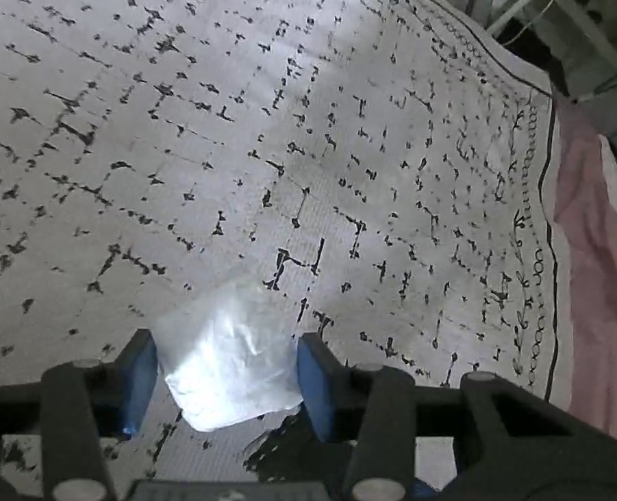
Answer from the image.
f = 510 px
Operator: Compare the depth of the spot at (68, 437) and the spot at (449, 374). Which is farther?
Robot: The spot at (449, 374)
Operator: What distance separates the spot at (33, 339) from the camera in centimetres? Roughly is fine.
Robot: Approximately 19 centimetres
Operator: closest to cam between the spot at (231, 247) and the spot at (57, 345)?
Robot: The spot at (57, 345)
Operator: Say the depth of the spot at (143, 81). I need it in centimetres. Roughly is fine.
Robot: Approximately 27 centimetres
